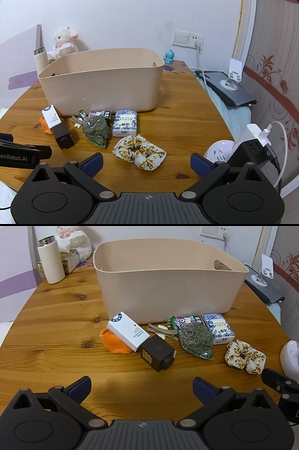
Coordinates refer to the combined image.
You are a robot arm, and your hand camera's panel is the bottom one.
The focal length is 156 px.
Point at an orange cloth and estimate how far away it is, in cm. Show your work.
Location: (114, 344)
Edges: (100, 332), (124, 354)
Size in pixels = sqrt((124 - 100)**2 + (354 - 332)**2) = 33 px
True size ~ 5.2 cm
Distance from the camera = focal length * true size / size in pixels = 156 * 5.2 / 33 = 24.6 cm
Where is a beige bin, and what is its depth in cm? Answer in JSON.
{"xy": [169, 287], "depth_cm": 21.9}
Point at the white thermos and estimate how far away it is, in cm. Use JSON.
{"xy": [51, 262], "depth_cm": 35.8}
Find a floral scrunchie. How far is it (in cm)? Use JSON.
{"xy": [244, 355], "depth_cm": 22.6}
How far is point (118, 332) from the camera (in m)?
0.223
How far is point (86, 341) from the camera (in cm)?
26.3
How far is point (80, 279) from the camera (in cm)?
41.8
